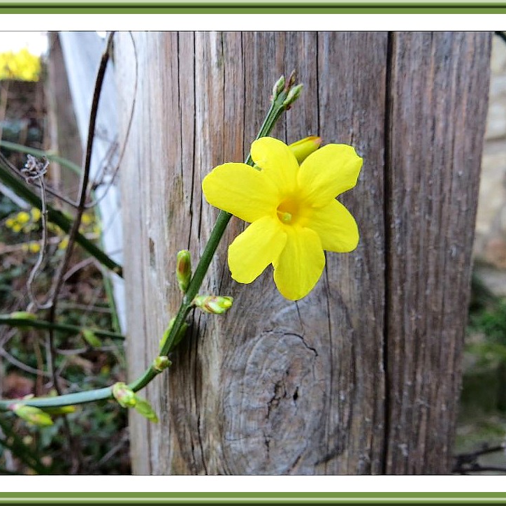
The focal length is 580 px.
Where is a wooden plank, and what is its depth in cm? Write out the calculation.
Pixel: (354, 308)
Edges: (282, 472), (314, 35)
Apparent span = sqrt((314 - 282)^2 + (472 - 35)^2) = 438 px
Real span: about 8.0 cm
Distance from the camera = focal length * real span / apparent span = 580 * 8.0 / 438 = 10.6 cm
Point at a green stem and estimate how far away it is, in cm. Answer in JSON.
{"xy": [165, 347], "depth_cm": 10.1}
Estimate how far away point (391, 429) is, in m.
0.117
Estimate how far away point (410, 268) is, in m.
0.111
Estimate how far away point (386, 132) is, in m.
0.106
